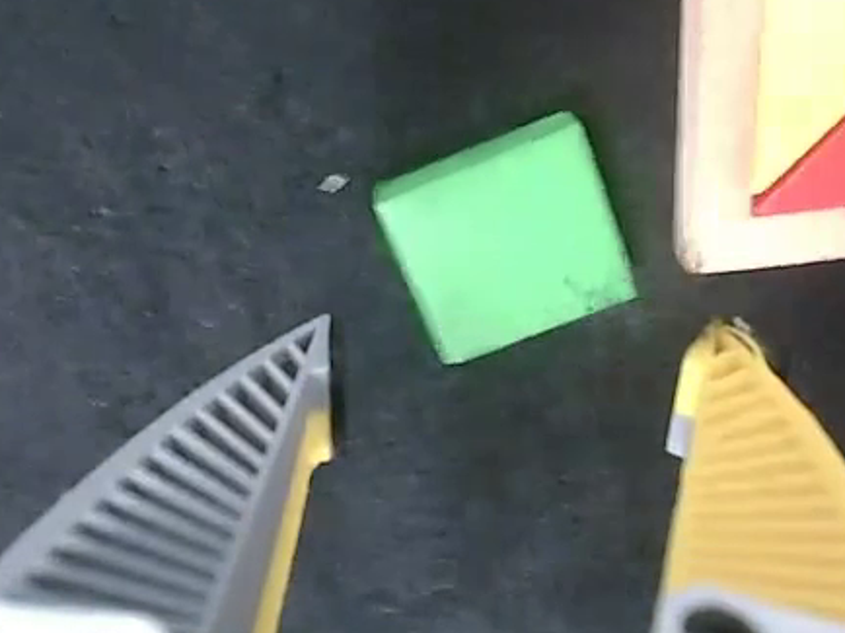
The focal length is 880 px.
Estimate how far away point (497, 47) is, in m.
0.144
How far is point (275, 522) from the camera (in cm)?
9.9
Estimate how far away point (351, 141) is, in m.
0.150
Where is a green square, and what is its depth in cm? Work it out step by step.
Position in the image: (505, 238)
Opposite edges: (404, 278), (607, 200)
Span in pixels = √((607 − 404)² + (278 − 200)²) = 217 px
Physical span ≈ 3.6 cm
Distance = focal length × physical span ÷ span in pixels = 880 × 3.6 ÷ 217 = 14.6 cm
